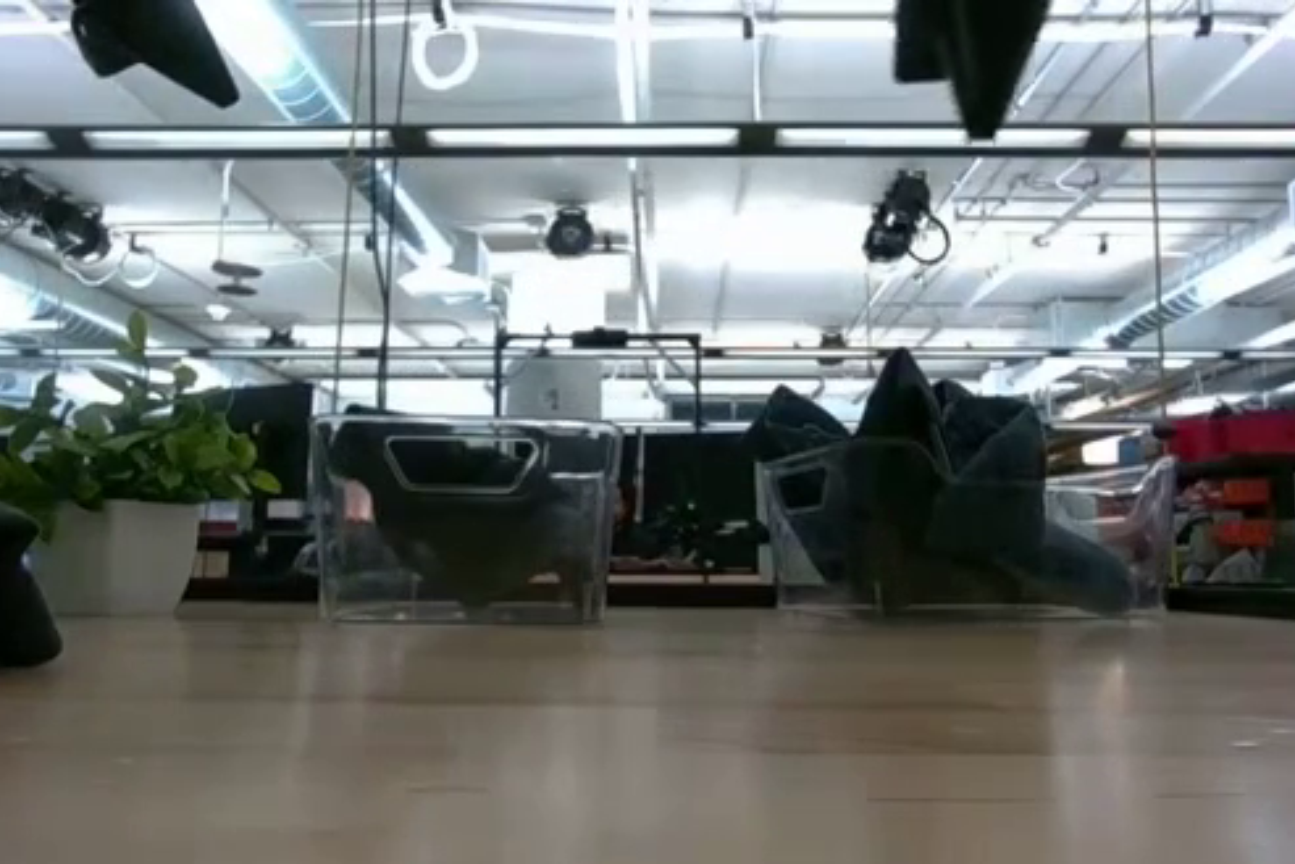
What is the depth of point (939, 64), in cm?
40.0
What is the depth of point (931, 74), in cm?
40.1
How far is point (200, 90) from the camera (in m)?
0.424
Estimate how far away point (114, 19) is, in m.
0.398
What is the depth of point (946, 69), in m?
0.397
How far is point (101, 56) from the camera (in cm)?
46.0
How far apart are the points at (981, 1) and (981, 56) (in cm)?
1.8
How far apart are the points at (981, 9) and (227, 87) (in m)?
0.347
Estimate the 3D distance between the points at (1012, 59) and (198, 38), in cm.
36.7
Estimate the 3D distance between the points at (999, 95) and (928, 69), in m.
0.102
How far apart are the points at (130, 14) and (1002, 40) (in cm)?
37.9
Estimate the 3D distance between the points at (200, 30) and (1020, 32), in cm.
36.7
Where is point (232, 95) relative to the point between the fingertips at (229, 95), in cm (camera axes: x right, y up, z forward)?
0.0, 0.1, 0.2
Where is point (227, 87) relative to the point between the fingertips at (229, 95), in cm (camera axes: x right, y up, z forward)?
0.1, 0.2, -0.5
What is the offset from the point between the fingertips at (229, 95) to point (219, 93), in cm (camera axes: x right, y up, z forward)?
-0.2, -0.2, -0.7
